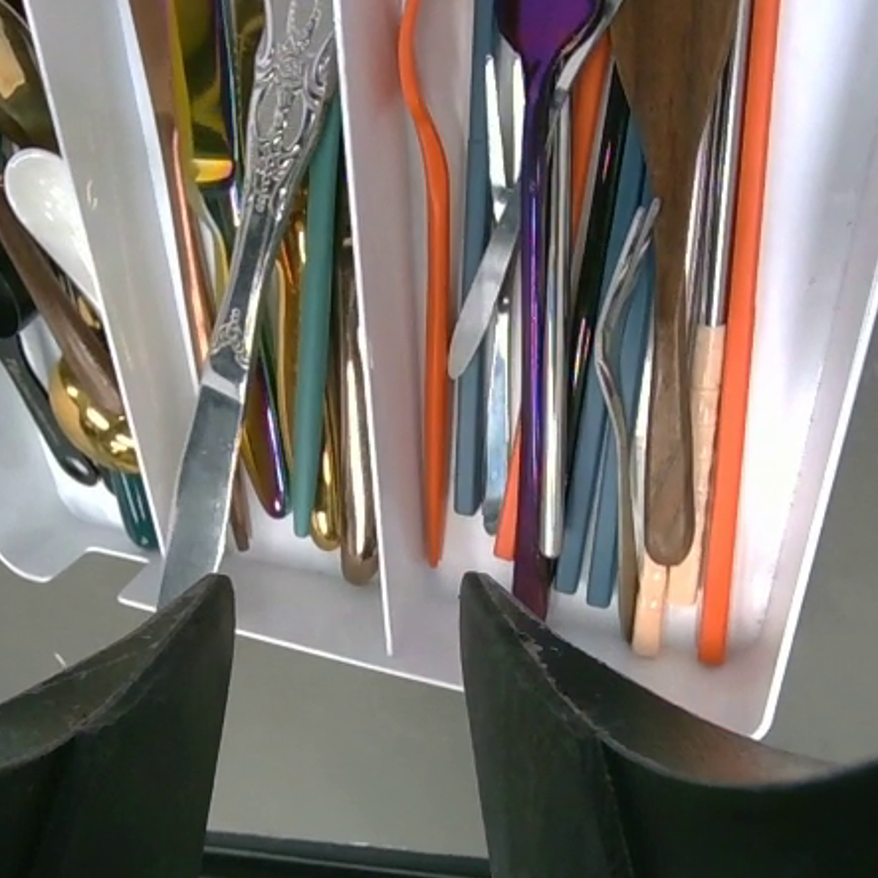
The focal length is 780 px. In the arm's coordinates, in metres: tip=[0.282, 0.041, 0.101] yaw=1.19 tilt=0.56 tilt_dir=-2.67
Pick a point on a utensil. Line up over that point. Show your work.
Utensil: pixel (296, 74)
Spot straight below the gripper: (475, 423)
Error right in the picture ≈ -0.047 m
Error up in the picture ≈ 0.085 m
Picture right, in the arm's axes = (cos(yaw), sin(yaw)) = (cos(1.19), sin(1.19)) = (0.372, 0.928)
Picture up, in the arm's axes = (-sin(yaw), cos(yaw)) = (-0.928, 0.372)
Move = error right × picture right + error up × picture up = -0.047 × (0.372, 0.928) + 0.085 × (-0.928, 0.372) = (-0.096, -0.012) m
New position = tip + move = (0.282, 0.041) + (-0.096, -0.012) = (0.186, 0.029) m
Length of the move = √((-0.096)² + (-0.012)²) = 0.097 m
Lined up before moving (within 0.02 m)? 0.097 ≥ 0.02, so no
